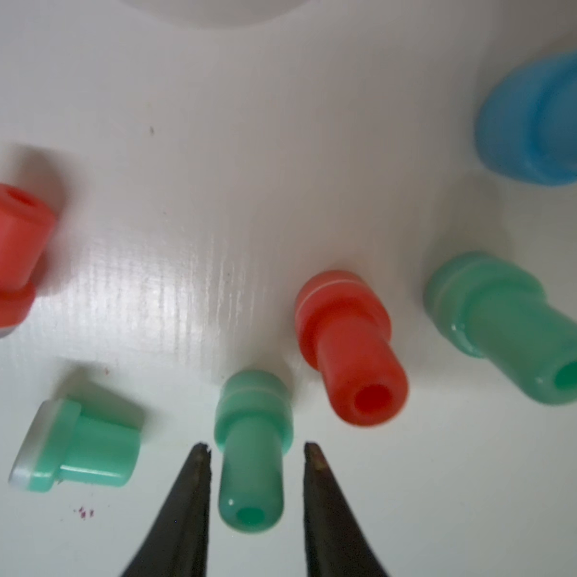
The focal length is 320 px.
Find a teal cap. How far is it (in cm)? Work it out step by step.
Location: (74, 447)
Endpoints: (26, 436), (129, 477)
Apparent size = √((129 − 26)² + (477 − 436)²) = 111 px
Real size ≈ 3.5 cm
Depth = focal length × real size ÷ apparent size = 320 × 3.5 ÷ 111 = 10.1 cm
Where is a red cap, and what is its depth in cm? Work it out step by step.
Location: (341, 315)
Endpoints: (327, 272), (371, 425)
Apparent size = √((371 − 327)² + (425 − 272)²) = 159 px
Real size ≈ 4.0 cm
Depth = focal length × real size ÷ apparent size = 320 × 4.0 ÷ 159 = 8.1 cm
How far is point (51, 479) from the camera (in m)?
0.099
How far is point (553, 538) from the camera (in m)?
0.153
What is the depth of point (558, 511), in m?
0.146
